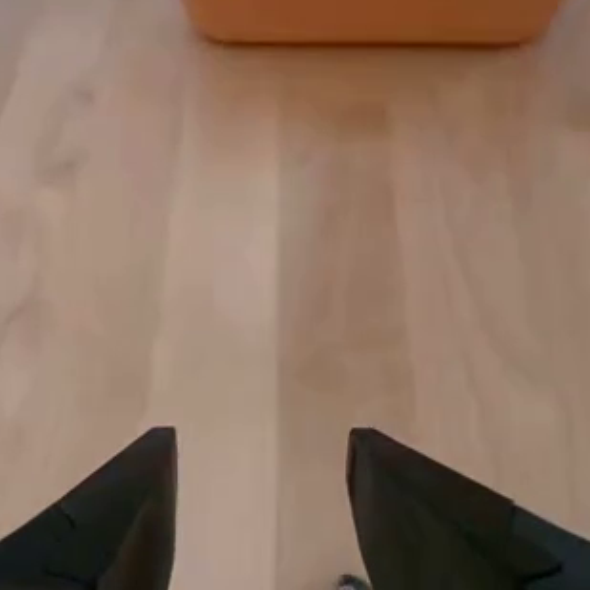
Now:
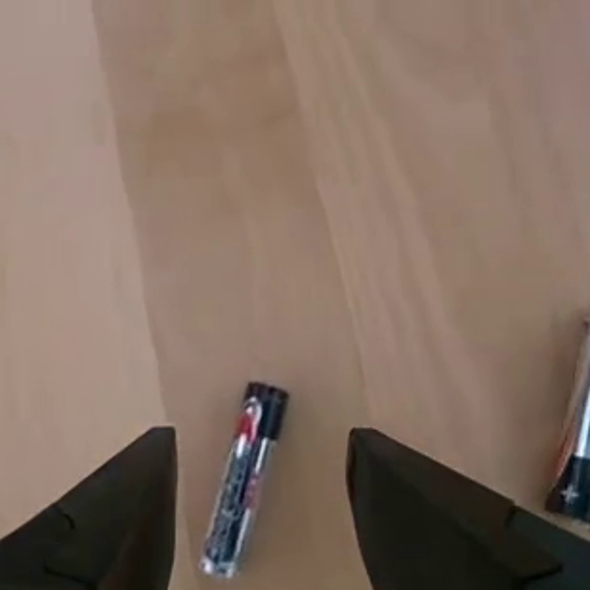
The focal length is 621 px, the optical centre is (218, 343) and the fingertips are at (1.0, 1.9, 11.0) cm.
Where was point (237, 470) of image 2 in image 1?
out of view
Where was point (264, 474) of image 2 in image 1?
out of view
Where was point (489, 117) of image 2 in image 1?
[554, 415]
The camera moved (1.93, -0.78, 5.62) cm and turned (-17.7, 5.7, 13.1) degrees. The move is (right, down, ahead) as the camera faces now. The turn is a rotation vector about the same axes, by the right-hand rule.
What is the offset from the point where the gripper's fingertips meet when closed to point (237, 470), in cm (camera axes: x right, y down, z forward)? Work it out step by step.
Same point in image 1: out of view, so can't triangulate
Estimated depth ≈ 13.8 cm
Right of the camera = (x − centre x) × depth ÷ focal length = (237 − 218) × 13.8 ÷ 621 = 0.4 cm
Down from the camera = (y − centre y) × depth ÷ focal length = (470 − 343) × 13.8 ÷ 621 = 2.8 cm
From the fingertips = (right, down, depth) − fingertips = (0.4, 2.8, 13.8) − (1.0, 1.9, 11.0) = (-0.6, 0.9, 2.8) cm
If I closed now, would that point be between the fingertips? no
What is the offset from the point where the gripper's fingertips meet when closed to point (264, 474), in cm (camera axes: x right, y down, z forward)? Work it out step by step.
Same point in image 1: out of view, so can't triangulate
Estimated depth ≈ 13.9 cm
Right of the camera = (x − centre x) × depth ÷ focal length = (264 − 218) × 13.9 ÷ 621 = 1.0 cm
Down from the camera = (y − centre y) × depth ÷ focal length = (474 − 343) × 13.9 ÷ 621 = 2.9 cm
From the fingertips = (right, down, depth) − fingertips = (1.0, 2.9, 13.9) − (1.0, 1.9, 11.0) = (0.0, 1.0, 2.9) cm
If I closed now, would that point be between the fingertips? no
